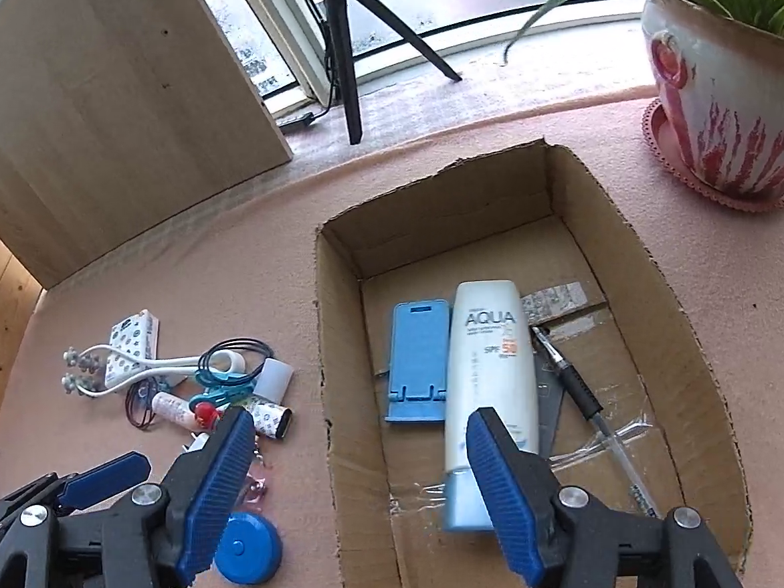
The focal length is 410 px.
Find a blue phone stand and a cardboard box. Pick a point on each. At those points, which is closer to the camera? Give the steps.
Blue phone stand: pixel (419, 362), depth ~ 24.3 cm
Cardboard box: pixel (652, 322), depth ~ 16.9 cm
Compare the depths: 16.9 < 24.3
Answer: cardboard box
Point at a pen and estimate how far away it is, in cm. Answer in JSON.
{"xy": [578, 399], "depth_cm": 19.2}
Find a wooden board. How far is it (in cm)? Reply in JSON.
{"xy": [89, 77], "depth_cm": 35.4}
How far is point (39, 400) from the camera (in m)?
0.440
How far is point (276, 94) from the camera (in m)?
0.526
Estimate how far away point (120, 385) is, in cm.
33.3
